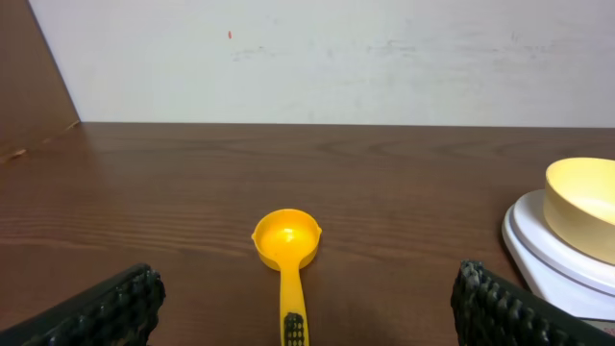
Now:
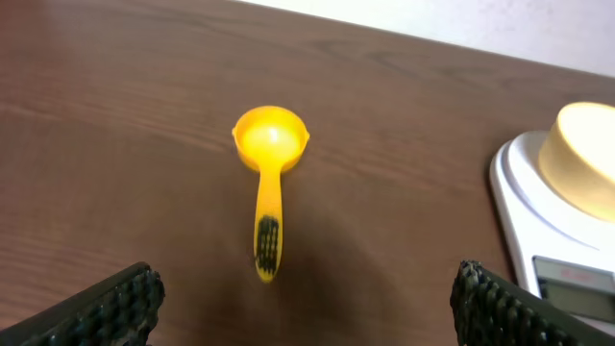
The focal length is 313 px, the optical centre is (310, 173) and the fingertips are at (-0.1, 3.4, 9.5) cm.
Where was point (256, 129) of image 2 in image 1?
[272, 231]
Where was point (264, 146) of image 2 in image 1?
[282, 246]
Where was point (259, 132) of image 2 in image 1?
[276, 233]
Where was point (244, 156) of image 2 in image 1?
[265, 258]
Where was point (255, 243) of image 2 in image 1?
[282, 341]
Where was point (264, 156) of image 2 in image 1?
[283, 255]
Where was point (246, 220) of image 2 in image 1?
[271, 319]
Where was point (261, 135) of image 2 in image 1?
[278, 236]
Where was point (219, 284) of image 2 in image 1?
out of view
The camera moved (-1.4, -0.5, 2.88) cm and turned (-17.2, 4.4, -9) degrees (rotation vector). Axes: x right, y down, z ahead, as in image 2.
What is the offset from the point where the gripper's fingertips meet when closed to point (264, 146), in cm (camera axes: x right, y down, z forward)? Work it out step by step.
Match in image 1: (282, 246)
Lens distortion: small
Corrected for the turn = (282, 246) rotated by (17.2, -4.4, 9) degrees = (255, 144)
Disparity in x = 255 - 264 = -9 px, too small to triangulate
Depth ≈ 29.0 cm
Right of the camera = (x - centre x) · depth / focal length = (264 - 310) · 29.0 / 313 = -4.3 cm
Down from the camera = (y - centre y) · depth / focal length = (146 - 173) · 29.0 / 313 = -2.5 cm
Offset = (right, down, depth) - fingertips = (-4.3, -2.5, 29.0) - (-0.1, 3.4, 9.5) = (-4.2, -5.9, 19.5) cm
Would closing now pinch that exact spot? no
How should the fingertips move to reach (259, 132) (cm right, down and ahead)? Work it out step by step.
Match in image 1: (276, 233)
Lens distortion: small
Corrected for the turn = (276, 233) rotated by (17.2, -4.4, 9) degrees = (250, 131)
Disparity in x = 250 - 259 = -9 px, too small to triangulate
Depth ≈ 29.5 cm
Right of the camera = (x - centre x) · depth / focal length = (259 - 310) · 29.5 / 313 = -4.8 cm
Down from the camera = (y - centre y) · depth / focal length = (132 - 173) · 29.5 / 313 = -3.9 cm
Offset = (right, down, depth) - fingertips = (-4.8, -3.9, 29.5) - (-0.1, 3.4, 9.5) = (-4.7, -7.3, 20.0) cm
Would closing now pinch that exact spot? no
